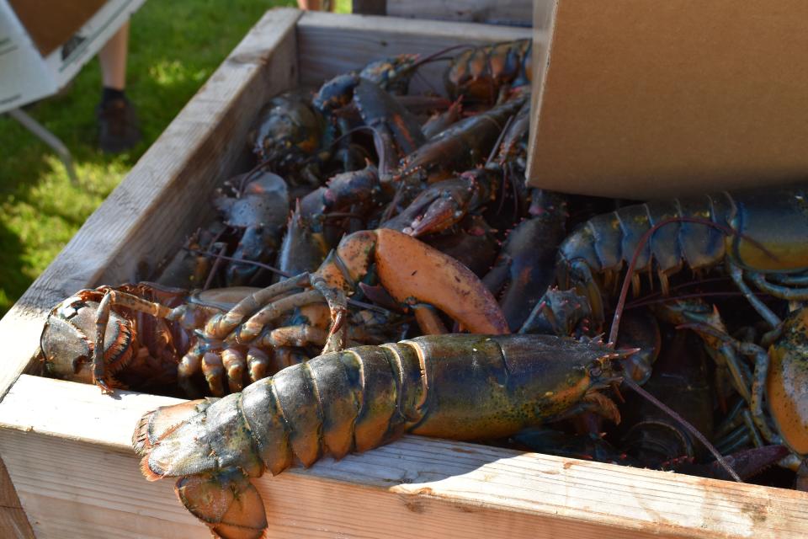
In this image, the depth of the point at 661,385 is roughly 63.9 centimetres.
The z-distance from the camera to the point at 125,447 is 53.9 centimetres.
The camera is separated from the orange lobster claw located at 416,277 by 60.8 centimetres.
